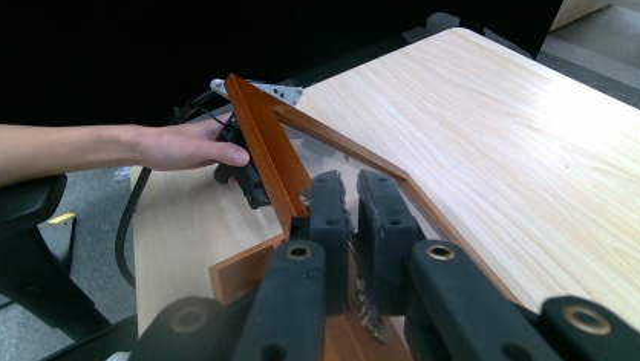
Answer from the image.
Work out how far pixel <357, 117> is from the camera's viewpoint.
48 cm
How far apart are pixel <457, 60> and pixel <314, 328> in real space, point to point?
56 cm
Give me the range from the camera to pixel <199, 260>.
37 cm
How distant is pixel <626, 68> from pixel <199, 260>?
189 cm
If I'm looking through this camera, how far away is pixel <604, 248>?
29 cm
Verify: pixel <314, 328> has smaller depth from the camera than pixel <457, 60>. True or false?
true
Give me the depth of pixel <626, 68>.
143 cm
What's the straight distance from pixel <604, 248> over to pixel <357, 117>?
31 cm
